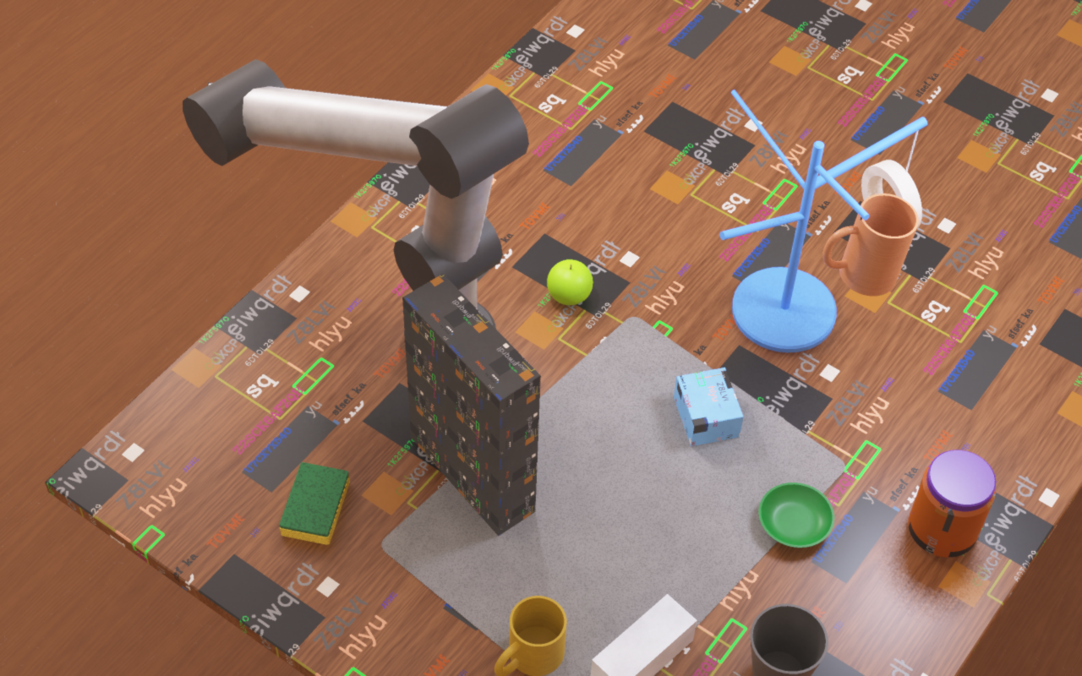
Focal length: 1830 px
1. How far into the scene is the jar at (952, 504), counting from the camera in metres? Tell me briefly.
About 2.21 m.
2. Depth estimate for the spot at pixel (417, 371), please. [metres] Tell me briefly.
Around 2.24 m.
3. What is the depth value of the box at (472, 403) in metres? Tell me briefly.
Maybe 2.14 m.
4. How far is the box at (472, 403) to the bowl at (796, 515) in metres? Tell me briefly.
I get 0.47 m.
